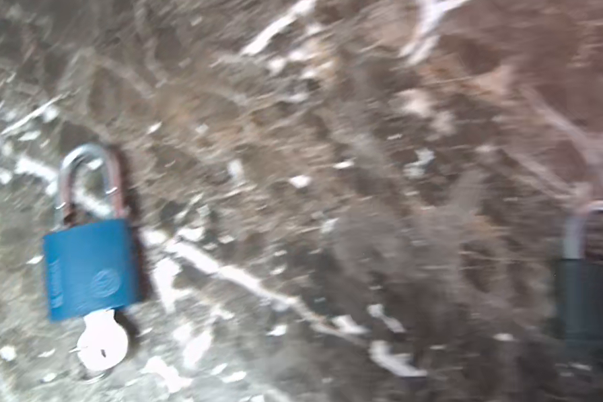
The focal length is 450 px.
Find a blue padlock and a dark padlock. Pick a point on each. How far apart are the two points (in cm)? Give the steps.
Blue padlock: at (91, 266), depth ≈ 18.5 cm
Dark padlock: at (602, 289), depth ≈ 16.7 cm
Offset in the image plane ≈ 19.6 cm
Depth offset = 18.5 - 16.7 = 1.8 cm
Total distance = sqrt(offset in the image plane^2 + depth offset^2) = sqrt(19.6^2 + 1.8^2) = 19.7 cm
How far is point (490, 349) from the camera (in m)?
0.177
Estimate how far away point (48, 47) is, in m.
0.221
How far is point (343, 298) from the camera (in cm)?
18.6
